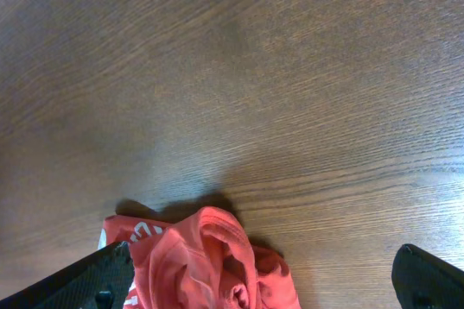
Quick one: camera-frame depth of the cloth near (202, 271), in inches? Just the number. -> 9.7
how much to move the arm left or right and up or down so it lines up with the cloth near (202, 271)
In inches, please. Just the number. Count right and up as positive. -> -2.1, -4.9
